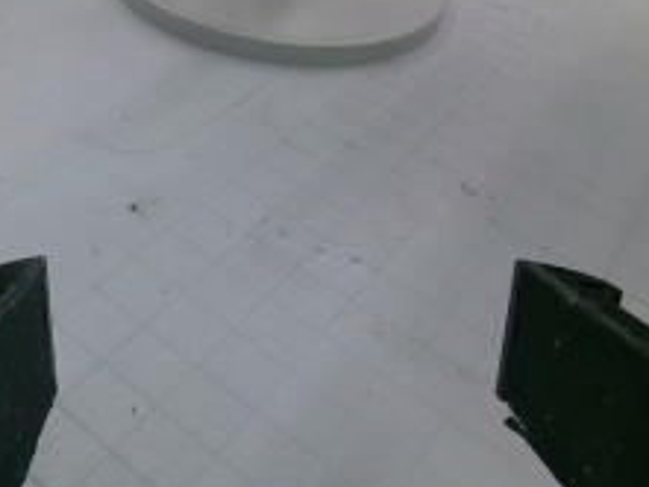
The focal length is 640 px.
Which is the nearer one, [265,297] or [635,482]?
[635,482]

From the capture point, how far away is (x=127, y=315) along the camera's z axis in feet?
0.684

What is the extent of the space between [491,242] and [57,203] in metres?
0.176

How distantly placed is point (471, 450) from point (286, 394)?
2.32 inches

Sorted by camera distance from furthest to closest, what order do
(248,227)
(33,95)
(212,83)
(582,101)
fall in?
(582,101)
(212,83)
(33,95)
(248,227)

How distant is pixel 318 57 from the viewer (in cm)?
33.9

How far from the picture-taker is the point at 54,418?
17.7cm

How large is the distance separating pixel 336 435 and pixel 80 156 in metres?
0.155

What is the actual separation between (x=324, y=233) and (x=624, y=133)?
7.41 inches

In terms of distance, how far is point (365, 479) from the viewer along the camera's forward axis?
18.9 centimetres

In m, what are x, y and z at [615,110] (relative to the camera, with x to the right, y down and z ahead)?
(0.152, -0.071, 0.374)

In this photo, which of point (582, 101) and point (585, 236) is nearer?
point (585, 236)

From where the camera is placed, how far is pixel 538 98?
0.366 m

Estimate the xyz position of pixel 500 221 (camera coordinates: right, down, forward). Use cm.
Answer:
(7.2, -0.9, 28.6)

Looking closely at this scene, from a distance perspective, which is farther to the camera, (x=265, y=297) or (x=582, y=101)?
(x=582, y=101)

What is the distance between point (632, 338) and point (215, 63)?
0.918 feet

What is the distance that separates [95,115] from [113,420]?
15.3cm

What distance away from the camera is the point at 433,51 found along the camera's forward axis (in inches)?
14.93

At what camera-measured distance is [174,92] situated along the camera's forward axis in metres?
0.302

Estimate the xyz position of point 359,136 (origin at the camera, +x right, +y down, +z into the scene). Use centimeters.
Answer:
(1.5, -5.0, 30.8)

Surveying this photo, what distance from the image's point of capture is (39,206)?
23.3 cm

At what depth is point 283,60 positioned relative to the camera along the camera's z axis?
0.335 meters

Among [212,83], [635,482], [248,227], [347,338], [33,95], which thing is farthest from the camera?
[212,83]
